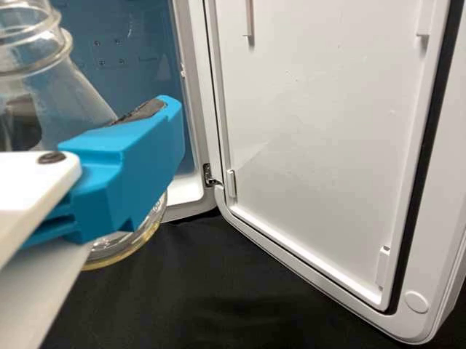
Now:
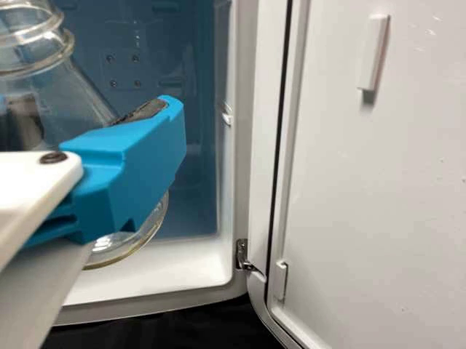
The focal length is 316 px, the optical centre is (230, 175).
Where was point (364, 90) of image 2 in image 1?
[248, 36]
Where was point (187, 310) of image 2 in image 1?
[175, 221]
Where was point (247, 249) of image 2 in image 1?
[210, 170]
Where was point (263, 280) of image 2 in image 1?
[222, 188]
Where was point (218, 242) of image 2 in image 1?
[195, 175]
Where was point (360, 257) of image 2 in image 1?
[266, 148]
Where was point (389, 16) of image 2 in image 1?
out of view
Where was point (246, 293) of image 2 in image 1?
[217, 207]
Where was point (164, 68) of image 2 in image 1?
[141, 47]
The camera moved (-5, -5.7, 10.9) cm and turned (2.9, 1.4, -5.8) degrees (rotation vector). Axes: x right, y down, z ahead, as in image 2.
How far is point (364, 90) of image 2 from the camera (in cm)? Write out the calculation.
In image 1: (248, 36)
Lens distortion: small
With the camera's turn undone = (248, 36) rotated by (-2.9, -1.4, 5.8) degrees = (253, 57)
Parallax in x = 253 - 364 = -111 px
Pixels from centre = 253 - 230 = 23 px
Depth = (focal length * move right - pixels from centre * move ahead) / parallax = (316 * (-5) - 23 * 10.9) / (-111) = (-1580 - 250.7) / (-111) = -1830.7 / (-111) = 16.5 cm
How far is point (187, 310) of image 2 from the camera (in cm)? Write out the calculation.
In image 1: (175, 221)
Lens distortion: small
With the camera's turn undone = (175, 221) rotated by (-2.9, -1.4, 5.8) degrees = (161, 231)
Parallax in y = 231 - 310 = -79 px
Pixels from centre = 231 - 175 = 56 px
Depth = (focal length * move down - pixels from centre * move ahead) / parallax = (316 * (-5.7) - 56 * 10.9) / (-79) = (-1801.2 - 610.4) / (-79) = -2411.6 / (-79) = 30.5 cm
